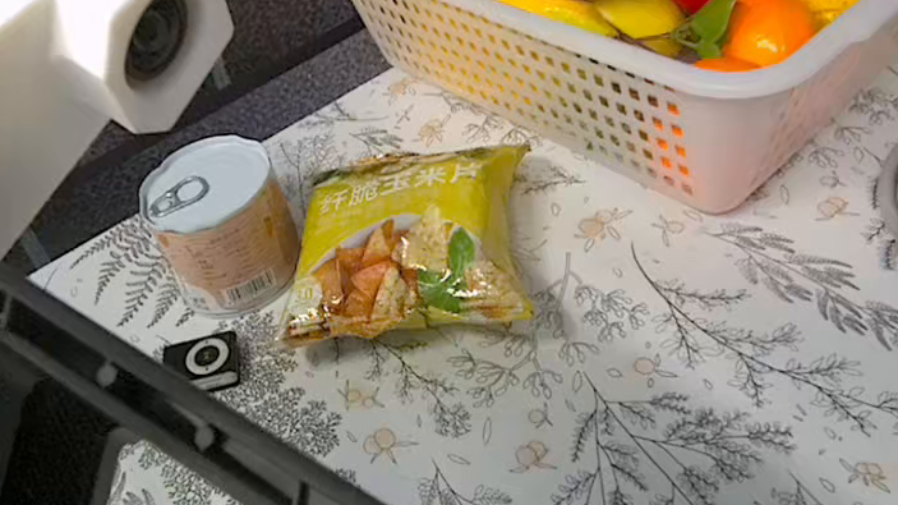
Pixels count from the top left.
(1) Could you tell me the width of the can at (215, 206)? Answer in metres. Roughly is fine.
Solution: Just about 0.07 m.
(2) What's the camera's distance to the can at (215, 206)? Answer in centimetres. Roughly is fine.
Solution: Looks like 45 cm.
